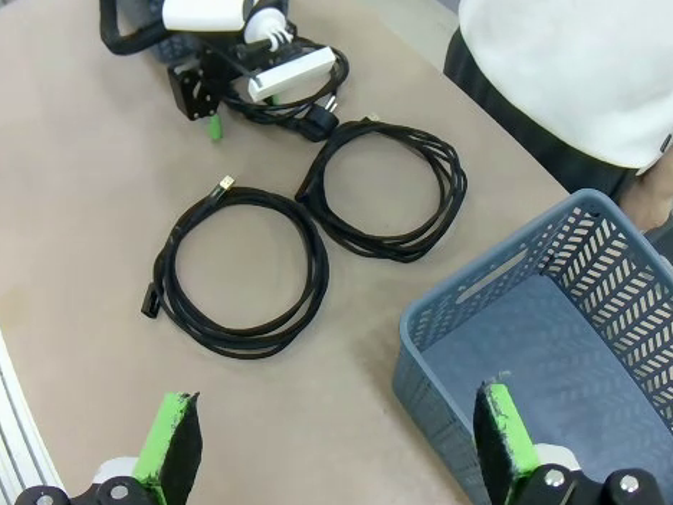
<question>For this image, determine the depth of point column 401, row 363. Use a full sentence.</question>
<answer>From the lens, point column 401, row 363 is about 367 millimeters away.</answer>
<question>Estimate the distance between the camera and point column 81, row 381. Use a full sentence.</question>
<answer>From where the picture was taken, point column 81, row 381 is about 427 millimeters away.</answer>
<question>At what distance from the camera does point column 443, row 426 appear? Use a full sentence.</question>
<answer>Measured from the camera, point column 443, row 426 is 356 millimeters away.</answer>
<question>So how far away from us is point column 338, row 5 in this picture? Use a full sentence.</question>
<answer>From the viewpoint of this photo, point column 338, row 5 is 708 millimeters away.</answer>
<question>What's the z-distance of point column 571, row 304 from the camera? Use a full sentence.</question>
<answer>The distance from the camera to point column 571, row 304 is 485 millimeters.</answer>
<question>Estimate how far point column 81, row 381 lies from point column 528, row 295 in the physical scene. Use a full sentence.</question>
<answer>A straight line from point column 528, row 295 to point column 81, row 381 would be 433 millimeters long.</answer>
<question>Point column 630, row 315 and point column 528, row 295: which of them is farther from the lens? Use a full sentence.</question>
<answer>Between point column 630, row 315 and point column 528, row 295, the greater distance from the camera belongs to point column 528, row 295.</answer>
<question>Give the 3D distance separating point column 401, row 363 and point column 338, row 5. Use a full sentence.</question>
<answer>The distance of point column 401, row 363 from point column 338, row 5 is about 561 millimeters.</answer>
